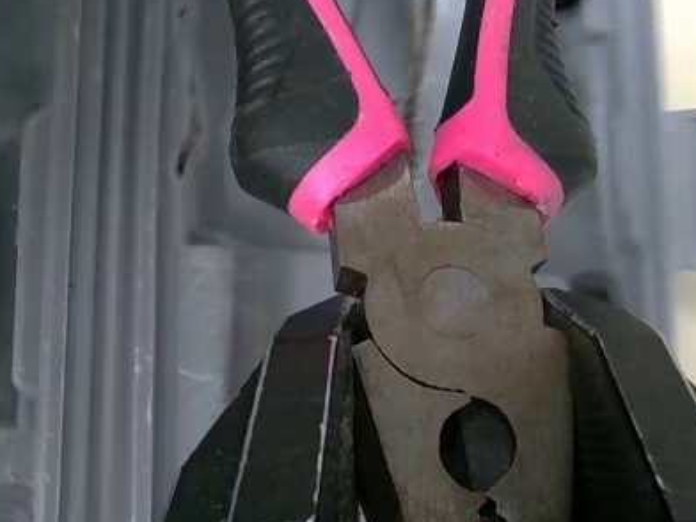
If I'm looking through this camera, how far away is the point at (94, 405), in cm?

Around 13.4 cm.

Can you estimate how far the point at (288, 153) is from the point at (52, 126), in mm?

Looks like 78 mm.

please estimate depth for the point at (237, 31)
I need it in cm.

The point at (237, 31) sits about 9.4 cm away.

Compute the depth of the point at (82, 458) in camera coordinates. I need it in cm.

I'd say 13.3 cm.

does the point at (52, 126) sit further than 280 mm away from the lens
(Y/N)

N

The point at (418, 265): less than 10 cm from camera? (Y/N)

Y

